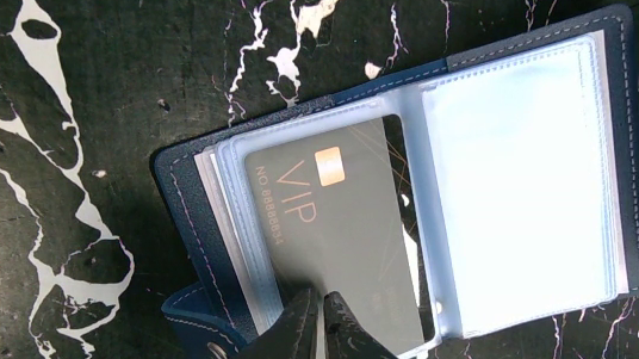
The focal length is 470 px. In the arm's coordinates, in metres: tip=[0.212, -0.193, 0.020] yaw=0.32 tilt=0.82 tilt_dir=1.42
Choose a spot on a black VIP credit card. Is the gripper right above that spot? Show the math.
Black VIP credit card: at (332, 190)
Going straight down, the gripper lands at: (318, 302)
Gap right in the picture ≈ 0.004 m
Gap up in the picture ≈ 0.035 m
Picture right, in the arm's axes = (cos(yaw), sin(yaw)) = (cos(0.32), sin(0.32)) = (0.949, 0.315)
Picture up, in the arm's axes = (-sin(yaw), cos(yaw)) = (-0.315, 0.949)
Move = gap right × picture right + gap up × picture up = 0.004 × (0.949, 0.315) + 0.035 × (-0.315, 0.949) = (-0.007, 0.034) m
New position = tip + move = (0.212, -0.193) + (-0.007, 0.034) = (0.205, -0.159) m
Distance to move = √((-0.007)² + 0.034²) = 0.035 m
Lined up (within 0.02 m)? 0.035 ≥ 0.02, so no
